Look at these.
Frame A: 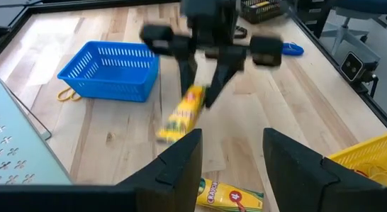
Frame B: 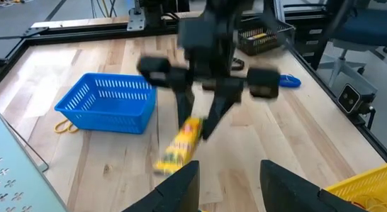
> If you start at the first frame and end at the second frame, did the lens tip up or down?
Up.
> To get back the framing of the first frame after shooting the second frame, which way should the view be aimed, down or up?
Down.
